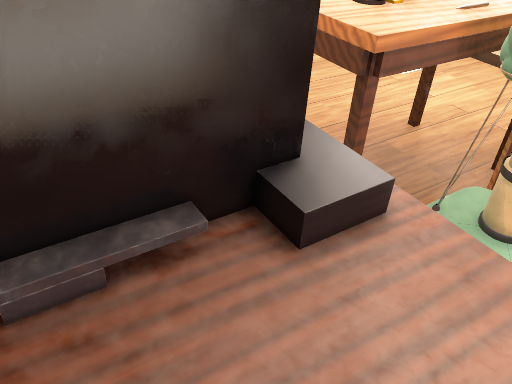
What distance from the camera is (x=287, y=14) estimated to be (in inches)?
26.93

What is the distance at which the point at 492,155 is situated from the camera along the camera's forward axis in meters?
2.437

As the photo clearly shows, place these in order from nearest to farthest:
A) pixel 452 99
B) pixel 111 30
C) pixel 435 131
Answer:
pixel 111 30 → pixel 435 131 → pixel 452 99

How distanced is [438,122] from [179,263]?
2.387 metres

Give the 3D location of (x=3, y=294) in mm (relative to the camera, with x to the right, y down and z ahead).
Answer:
(-325, 132, 592)

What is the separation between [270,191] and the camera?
800 millimetres

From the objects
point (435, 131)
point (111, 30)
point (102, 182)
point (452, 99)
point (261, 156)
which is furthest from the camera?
point (452, 99)

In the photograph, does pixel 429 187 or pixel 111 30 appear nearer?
pixel 111 30

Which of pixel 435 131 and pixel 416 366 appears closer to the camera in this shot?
pixel 416 366

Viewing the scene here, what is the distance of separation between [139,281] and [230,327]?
6.38 inches

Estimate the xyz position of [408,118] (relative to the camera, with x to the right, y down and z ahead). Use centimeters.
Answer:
(91.2, -44.0, 274.7)

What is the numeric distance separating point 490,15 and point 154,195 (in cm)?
137.4

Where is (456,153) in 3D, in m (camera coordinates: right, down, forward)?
(1.062, -0.204, 2.433)

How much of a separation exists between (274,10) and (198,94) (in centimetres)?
16.5

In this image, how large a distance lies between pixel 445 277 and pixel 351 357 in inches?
9.35

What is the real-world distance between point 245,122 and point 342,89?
2444 mm

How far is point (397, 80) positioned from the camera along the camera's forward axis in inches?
127.60

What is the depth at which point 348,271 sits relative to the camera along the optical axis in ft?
2.432

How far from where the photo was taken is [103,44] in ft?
1.830

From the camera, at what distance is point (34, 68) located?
1.734 feet

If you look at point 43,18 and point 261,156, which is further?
point 261,156

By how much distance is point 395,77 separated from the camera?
3286 millimetres

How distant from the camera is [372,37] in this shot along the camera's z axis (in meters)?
1.283
